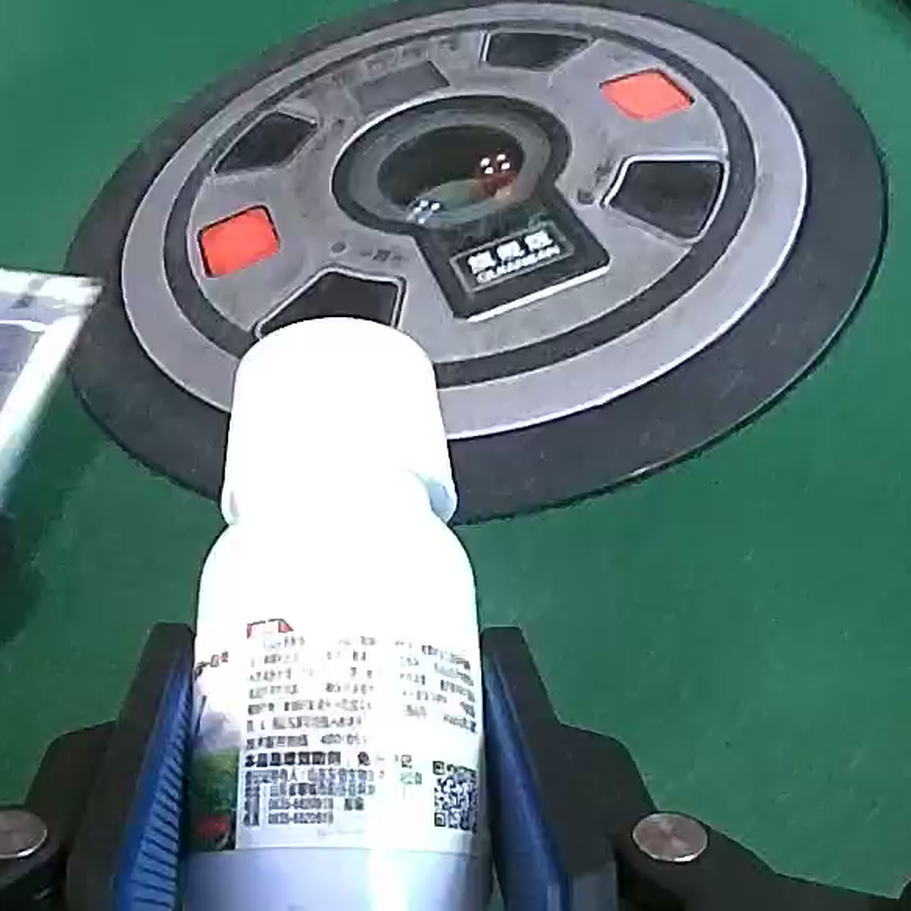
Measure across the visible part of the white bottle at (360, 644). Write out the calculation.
Real size ≈ 3.2 cm
Edge pixels: (194, 644), (480, 644)
Apparent size = 480 − 194 = 286 px
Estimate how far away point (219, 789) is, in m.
0.093
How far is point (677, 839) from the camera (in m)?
0.074
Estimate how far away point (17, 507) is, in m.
0.220
